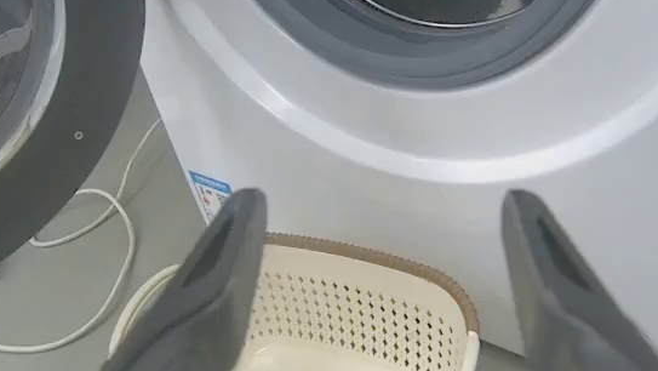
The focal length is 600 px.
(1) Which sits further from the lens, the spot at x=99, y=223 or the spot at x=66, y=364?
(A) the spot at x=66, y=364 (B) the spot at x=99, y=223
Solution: B
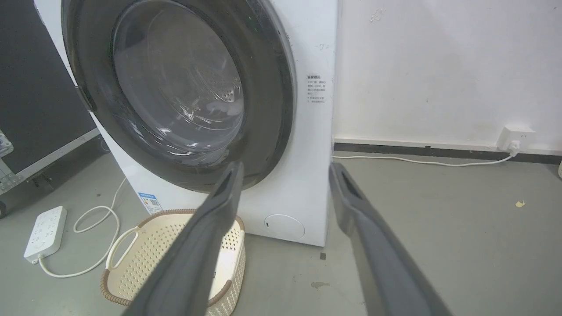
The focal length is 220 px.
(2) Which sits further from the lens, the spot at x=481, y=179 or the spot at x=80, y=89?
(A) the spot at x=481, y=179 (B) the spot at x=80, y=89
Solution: A
